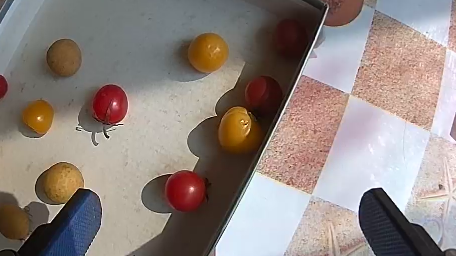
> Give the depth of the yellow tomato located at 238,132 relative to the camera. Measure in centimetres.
Approx. 15.9 centimetres
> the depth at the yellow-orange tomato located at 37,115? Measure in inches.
Approx. 6.8 inches
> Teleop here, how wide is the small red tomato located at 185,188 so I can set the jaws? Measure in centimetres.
Approx. 2.2 centimetres
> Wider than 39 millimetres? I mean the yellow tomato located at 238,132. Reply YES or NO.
NO
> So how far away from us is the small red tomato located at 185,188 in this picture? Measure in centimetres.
Approx. 15.8 centimetres
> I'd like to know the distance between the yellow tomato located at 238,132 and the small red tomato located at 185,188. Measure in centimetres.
Approx. 4.1 centimetres
